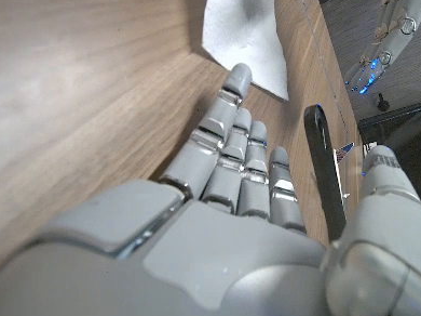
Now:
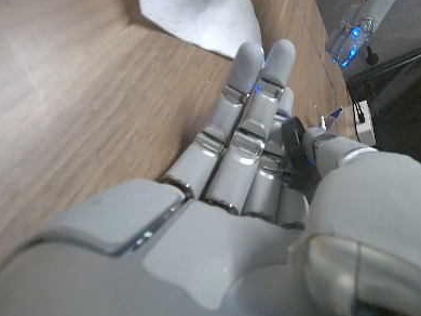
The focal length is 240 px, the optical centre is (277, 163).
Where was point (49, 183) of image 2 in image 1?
[127, 160]
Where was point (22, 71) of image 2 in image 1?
[121, 77]
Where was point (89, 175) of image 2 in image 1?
[152, 161]
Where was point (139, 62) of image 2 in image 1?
[195, 81]
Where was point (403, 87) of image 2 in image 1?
[412, 133]
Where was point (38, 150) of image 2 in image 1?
[123, 135]
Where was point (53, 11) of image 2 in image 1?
[144, 38]
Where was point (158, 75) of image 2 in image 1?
[206, 93]
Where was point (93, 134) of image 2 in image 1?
[159, 130]
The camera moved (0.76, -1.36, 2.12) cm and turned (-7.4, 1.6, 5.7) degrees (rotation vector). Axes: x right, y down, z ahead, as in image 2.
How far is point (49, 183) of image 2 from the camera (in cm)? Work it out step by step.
Match in image 1: (127, 160)
Lens distortion: small
Corrected for the turn = (127, 160) rotated by (7.4, -1.6, -5.7) degrees = (115, 144)
Parallax in x = 115 - 49 = 66 px
Pixels from centre = 115 - 277 = -162 px
Depth = (focal length · move right - pixels from centre · move ahead) / parallax = (240 · 0.76 - (-162) · 2.12) / 66 = (182.4 - (-343.44)) / 66 = 525.84 / 66 = 8.0 cm
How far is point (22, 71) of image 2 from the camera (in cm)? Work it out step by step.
Match in image 1: (121, 77)
Lens distortion: small, but non-square pixels can throw off triangulation
Estimated depth ≈ 7.9 cm
